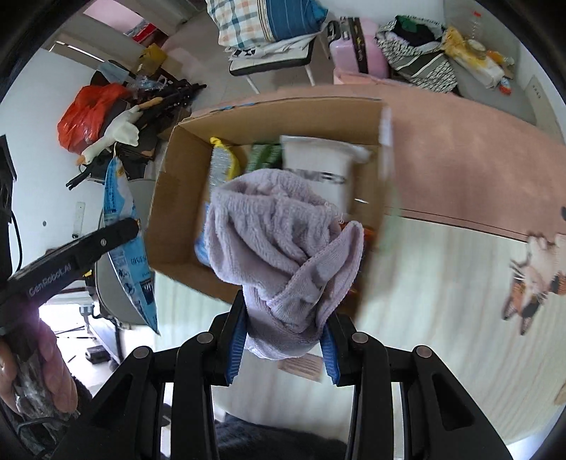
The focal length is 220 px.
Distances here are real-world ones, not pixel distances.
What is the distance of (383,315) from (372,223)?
13.8cm

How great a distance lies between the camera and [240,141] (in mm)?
377

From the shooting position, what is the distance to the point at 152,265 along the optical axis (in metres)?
0.33

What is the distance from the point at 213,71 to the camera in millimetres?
1588

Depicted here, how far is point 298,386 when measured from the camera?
32.4cm

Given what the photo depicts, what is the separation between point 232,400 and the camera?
0.38 m

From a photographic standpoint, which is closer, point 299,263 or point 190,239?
point 299,263

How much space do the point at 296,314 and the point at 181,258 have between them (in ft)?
1.25

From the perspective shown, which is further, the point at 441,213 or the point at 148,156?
the point at 148,156

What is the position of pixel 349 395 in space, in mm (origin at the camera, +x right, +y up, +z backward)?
(115, -263, -288)

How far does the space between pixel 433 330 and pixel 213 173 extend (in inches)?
17.59

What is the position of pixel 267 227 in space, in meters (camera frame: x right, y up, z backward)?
(-0.005, 0.005, -0.081)

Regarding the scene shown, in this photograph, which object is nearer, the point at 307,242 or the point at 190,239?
the point at 307,242

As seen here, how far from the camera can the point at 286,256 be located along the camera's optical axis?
0.270 ft

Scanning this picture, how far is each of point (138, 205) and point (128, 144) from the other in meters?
1.21

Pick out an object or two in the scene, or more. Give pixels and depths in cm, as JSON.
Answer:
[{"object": "striped table mat", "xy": [442, 283], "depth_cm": 25.2}, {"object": "box", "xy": [166, 197], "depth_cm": 35.4}, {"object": "bunched lilac towel", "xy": [283, 237], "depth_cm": 8.1}]

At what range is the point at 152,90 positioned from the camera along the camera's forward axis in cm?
137.7

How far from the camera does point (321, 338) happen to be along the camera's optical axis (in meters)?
0.09
